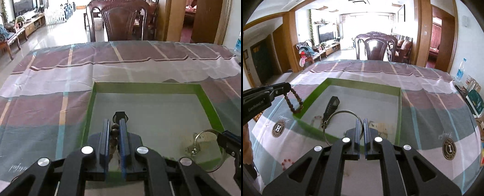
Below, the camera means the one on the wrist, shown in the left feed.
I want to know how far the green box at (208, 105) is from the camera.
Its depth is about 28.9 cm.

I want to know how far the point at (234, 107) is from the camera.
Its depth is about 35.9 cm.

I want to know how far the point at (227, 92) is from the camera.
Its depth is about 41.9 cm.

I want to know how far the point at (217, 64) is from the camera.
Its depth is about 56.2 cm.

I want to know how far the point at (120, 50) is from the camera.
Its depth is about 60.7 cm.

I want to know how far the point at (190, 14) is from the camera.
Its depth is about 378.8 cm.

